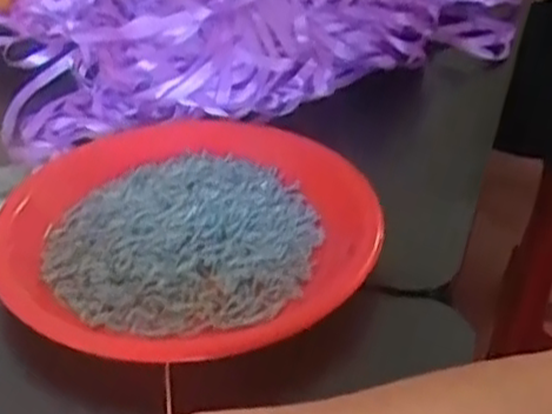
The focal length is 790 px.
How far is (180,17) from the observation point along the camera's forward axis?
0.599 metres

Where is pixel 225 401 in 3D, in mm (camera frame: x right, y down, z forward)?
(-26, 99, 402)

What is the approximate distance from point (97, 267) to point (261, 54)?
0.221 metres

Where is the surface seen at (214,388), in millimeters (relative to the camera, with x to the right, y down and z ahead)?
(-31, 92, 397)

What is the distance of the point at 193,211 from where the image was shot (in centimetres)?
48.3

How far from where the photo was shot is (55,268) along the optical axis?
0.461m

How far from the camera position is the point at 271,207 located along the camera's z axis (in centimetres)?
50.4

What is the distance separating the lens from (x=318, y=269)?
1.519 ft

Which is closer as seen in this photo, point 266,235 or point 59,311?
point 59,311

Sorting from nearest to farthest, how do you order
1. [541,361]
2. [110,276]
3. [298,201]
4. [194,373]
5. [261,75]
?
[541,361]
[194,373]
[110,276]
[298,201]
[261,75]

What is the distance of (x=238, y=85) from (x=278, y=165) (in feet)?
0.332

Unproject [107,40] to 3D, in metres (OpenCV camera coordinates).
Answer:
(-0.134, -0.133, 0.623)

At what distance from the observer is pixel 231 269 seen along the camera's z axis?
456 millimetres

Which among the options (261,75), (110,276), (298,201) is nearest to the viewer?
(110,276)

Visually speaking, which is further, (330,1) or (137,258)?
(330,1)

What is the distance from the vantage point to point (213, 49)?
60.5 cm

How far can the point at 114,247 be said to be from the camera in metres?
0.467

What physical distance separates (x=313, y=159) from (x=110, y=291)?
16.3 cm

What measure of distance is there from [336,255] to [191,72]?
20.9cm

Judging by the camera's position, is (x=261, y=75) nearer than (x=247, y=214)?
No

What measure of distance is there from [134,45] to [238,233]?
206 millimetres

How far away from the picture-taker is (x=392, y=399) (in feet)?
0.975

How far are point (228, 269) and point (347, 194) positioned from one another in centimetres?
9.0
